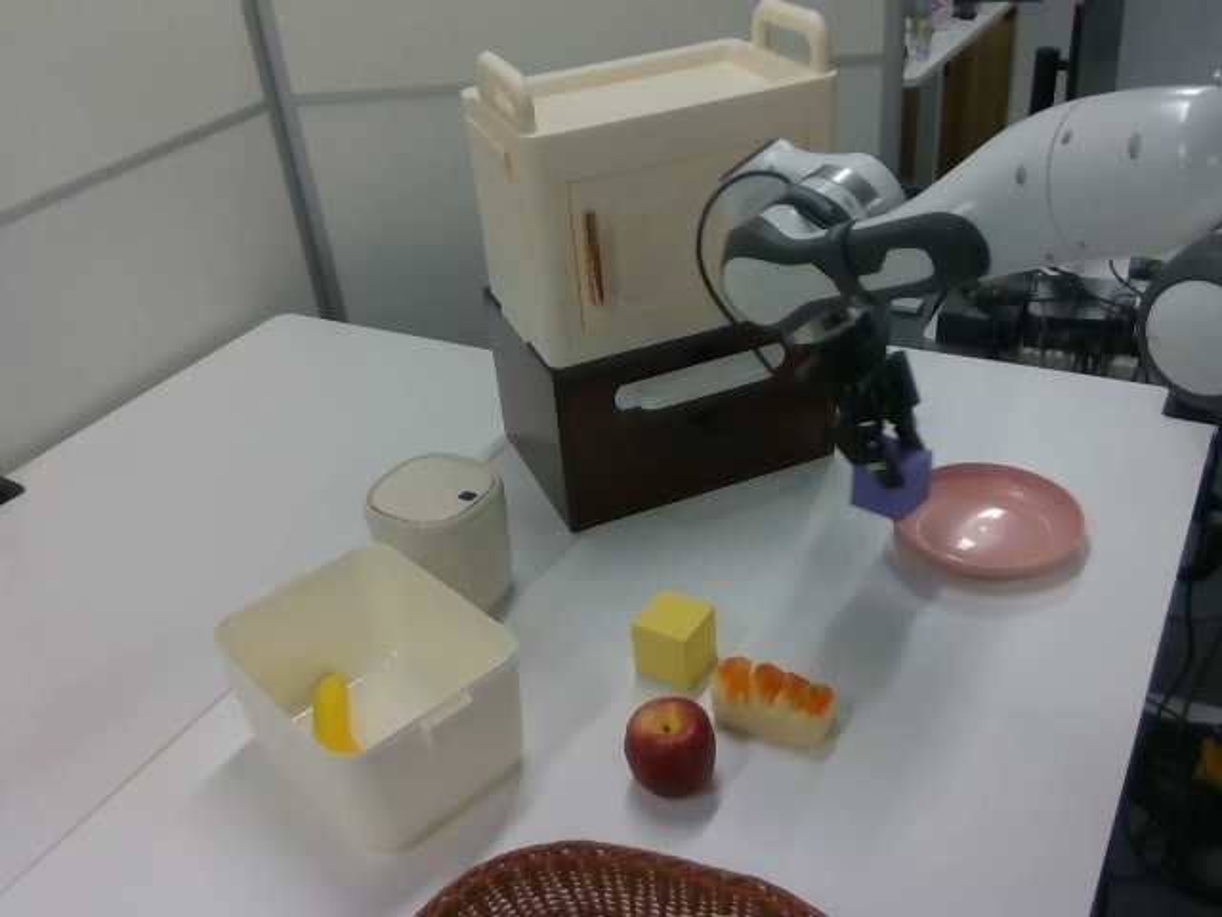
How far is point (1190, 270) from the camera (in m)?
0.656
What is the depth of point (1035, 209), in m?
0.781
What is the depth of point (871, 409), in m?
1.133
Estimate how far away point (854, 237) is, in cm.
86.9
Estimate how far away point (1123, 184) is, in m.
0.722
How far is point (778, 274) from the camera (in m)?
0.935
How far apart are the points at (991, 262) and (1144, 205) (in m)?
0.120
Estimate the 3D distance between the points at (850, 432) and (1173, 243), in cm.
40.9
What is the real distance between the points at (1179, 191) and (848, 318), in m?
0.404
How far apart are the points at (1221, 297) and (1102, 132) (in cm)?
15.2
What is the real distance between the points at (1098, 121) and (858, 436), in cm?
42.8
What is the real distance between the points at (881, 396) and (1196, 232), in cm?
45.0
